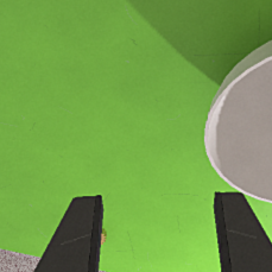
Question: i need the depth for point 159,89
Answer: 467 mm

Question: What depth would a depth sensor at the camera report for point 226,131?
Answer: 452 mm

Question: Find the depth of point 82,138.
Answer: 523 mm

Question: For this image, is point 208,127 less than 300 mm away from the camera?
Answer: no

